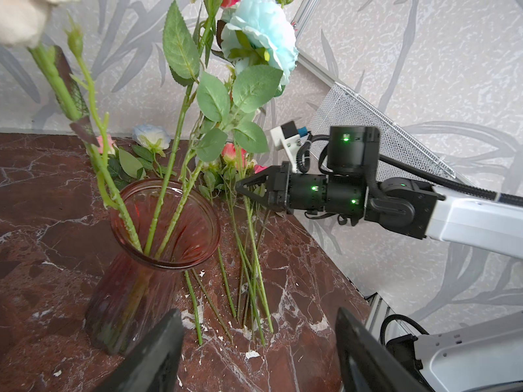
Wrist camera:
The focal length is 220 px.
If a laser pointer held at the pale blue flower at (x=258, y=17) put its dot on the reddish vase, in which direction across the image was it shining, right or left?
left

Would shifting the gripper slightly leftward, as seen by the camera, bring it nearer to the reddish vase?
yes

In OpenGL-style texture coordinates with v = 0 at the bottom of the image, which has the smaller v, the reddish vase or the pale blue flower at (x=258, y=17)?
the reddish vase

